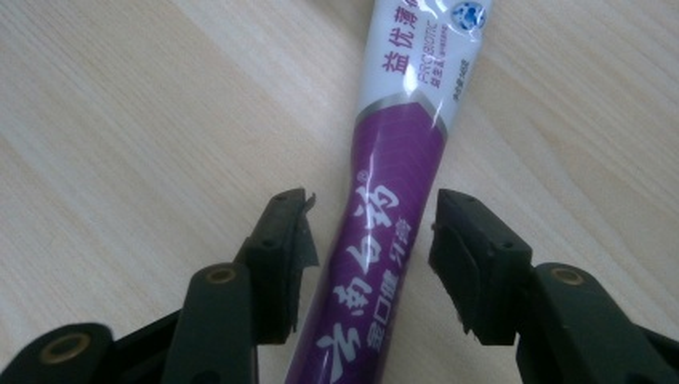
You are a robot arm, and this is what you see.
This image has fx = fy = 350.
Operator: Checking: how far is the point at (154, 152) from my camera right now? Round it. Tell me briefly.
Robot: The depth of the point at (154, 152) is 13 centimeters.
Operator: Along the viewing direction, how far away is the point at (489, 173)? Round it. Tell me briefly.
Robot: The point at (489, 173) appears at a camera distance of 13 centimeters.
Operator: The point at (444, 325) and the point at (154, 152): distance? Round it. Tell me briefly.
Robot: A string stretched from the point at (444, 325) to the point at (154, 152) would measure 13 centimeters.
Operator: Can you tell how far the point at (529, 20) is from the camera? Round it. Tell me briefly.
Robot: The estimated depth of the point at (529, 20) from the camera is 14 centimeters.
Operator: Let me check the distance from the point at (157, 88) to the point at (489, 173). Round it. Tell me briefly.
Robot: distance from the point at (157, 88) to the point at (489, 173) is roughly 13 centimeters
